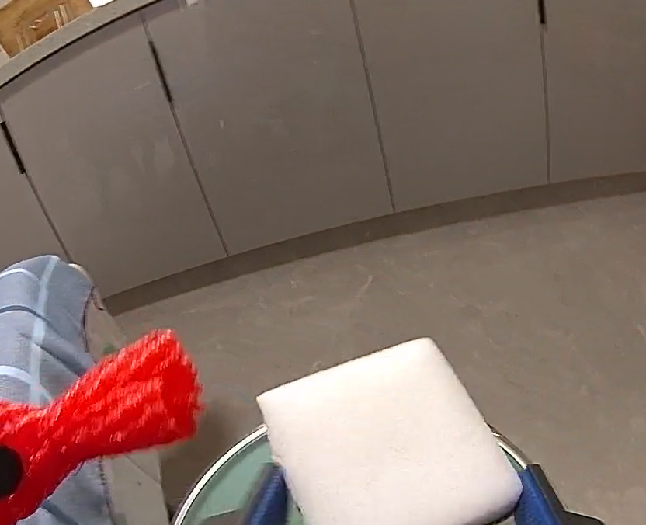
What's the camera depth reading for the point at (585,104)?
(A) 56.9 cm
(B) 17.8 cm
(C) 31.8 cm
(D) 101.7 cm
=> D
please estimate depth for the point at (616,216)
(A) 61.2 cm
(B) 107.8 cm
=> B
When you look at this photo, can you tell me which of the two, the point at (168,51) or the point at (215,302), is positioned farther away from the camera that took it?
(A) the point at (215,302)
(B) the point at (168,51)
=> A
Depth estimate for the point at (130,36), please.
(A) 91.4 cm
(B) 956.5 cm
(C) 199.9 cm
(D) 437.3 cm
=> A
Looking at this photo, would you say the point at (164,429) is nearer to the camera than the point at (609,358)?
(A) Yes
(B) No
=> A
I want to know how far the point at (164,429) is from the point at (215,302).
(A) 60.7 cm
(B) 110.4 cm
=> B
